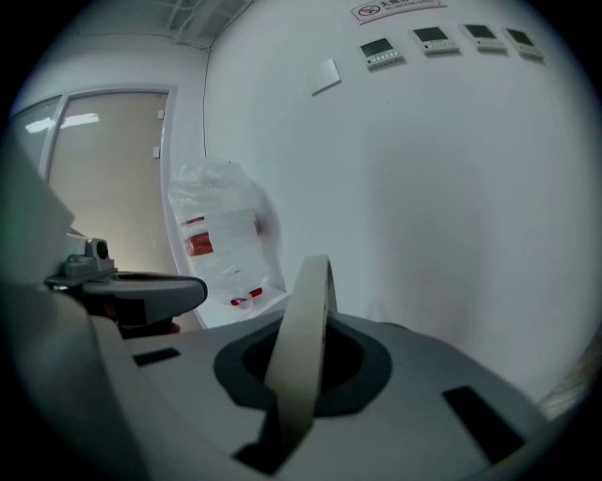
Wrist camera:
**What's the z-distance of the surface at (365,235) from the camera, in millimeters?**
293 mm

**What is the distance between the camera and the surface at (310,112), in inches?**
11.4 in

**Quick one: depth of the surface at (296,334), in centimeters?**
6.2 cm

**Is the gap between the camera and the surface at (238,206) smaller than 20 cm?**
no

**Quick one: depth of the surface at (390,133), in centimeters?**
20.8 cm

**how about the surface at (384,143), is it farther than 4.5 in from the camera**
yes

